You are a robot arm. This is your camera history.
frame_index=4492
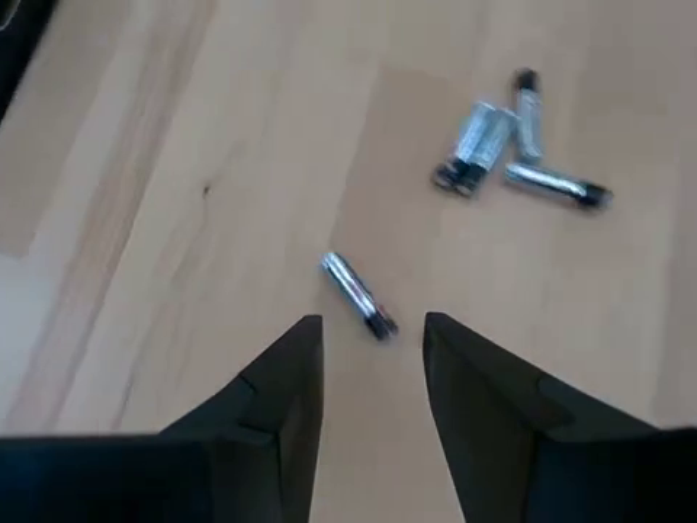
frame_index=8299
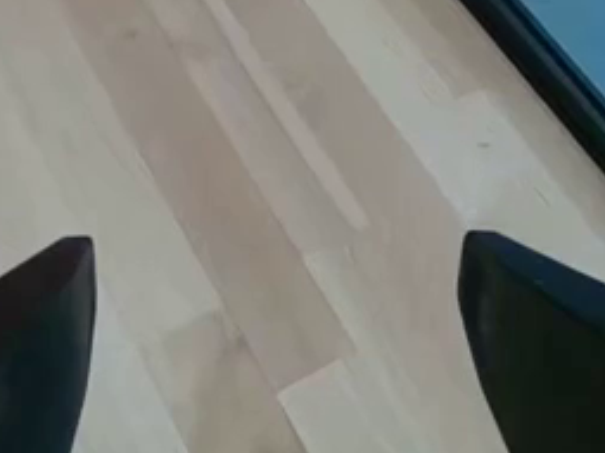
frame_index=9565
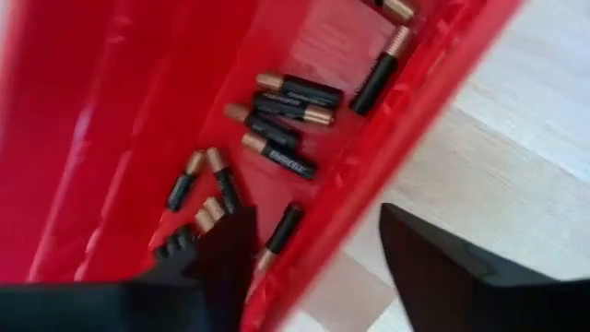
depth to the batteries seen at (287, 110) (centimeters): 15.5
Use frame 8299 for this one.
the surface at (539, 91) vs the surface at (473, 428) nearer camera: surface at (473, 428)
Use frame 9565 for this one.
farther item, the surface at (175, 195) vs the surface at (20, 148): surface at (175, 195)
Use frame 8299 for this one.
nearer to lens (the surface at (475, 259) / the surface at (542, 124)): surface at (475, 259)
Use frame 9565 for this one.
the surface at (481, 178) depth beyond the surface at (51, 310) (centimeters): 10.3
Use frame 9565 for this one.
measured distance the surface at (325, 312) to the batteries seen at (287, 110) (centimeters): 11.9
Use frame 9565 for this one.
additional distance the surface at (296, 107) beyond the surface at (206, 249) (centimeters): 8.5
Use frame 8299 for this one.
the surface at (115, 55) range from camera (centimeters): 42.1
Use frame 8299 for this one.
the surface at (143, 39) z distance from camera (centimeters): 43.1
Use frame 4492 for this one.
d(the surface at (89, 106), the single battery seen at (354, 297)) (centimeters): 16.7
